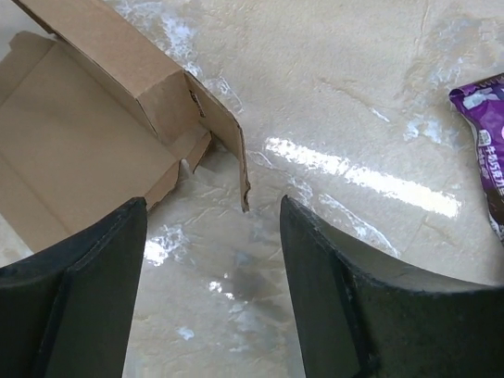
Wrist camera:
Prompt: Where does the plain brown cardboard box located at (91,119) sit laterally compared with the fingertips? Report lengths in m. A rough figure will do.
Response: Left by 0.08 metres.

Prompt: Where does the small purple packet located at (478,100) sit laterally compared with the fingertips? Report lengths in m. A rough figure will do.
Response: Right by 0.13 metres.

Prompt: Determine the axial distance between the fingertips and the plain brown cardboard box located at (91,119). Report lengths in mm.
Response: Approximately 89 millimetres.

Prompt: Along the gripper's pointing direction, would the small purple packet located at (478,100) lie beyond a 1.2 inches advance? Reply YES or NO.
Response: YES.

